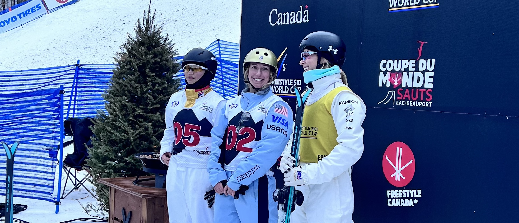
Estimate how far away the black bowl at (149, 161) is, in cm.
466.0
